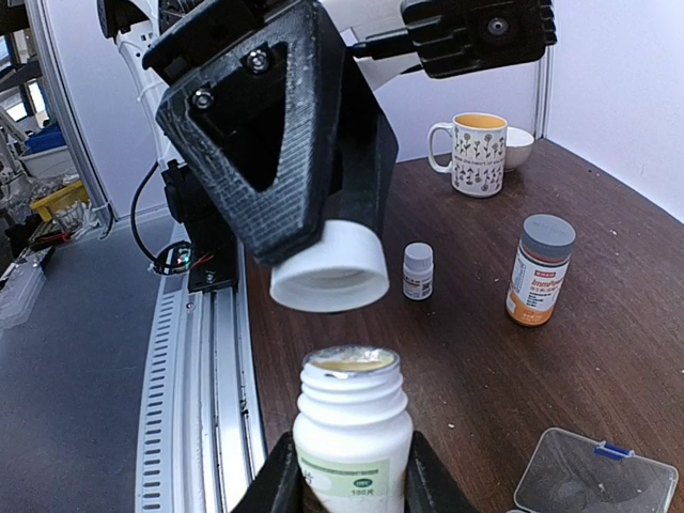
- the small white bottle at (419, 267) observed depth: 37.1 centimeters
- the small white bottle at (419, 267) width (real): 3.2 centimeters
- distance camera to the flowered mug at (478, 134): 48.8 centimeters
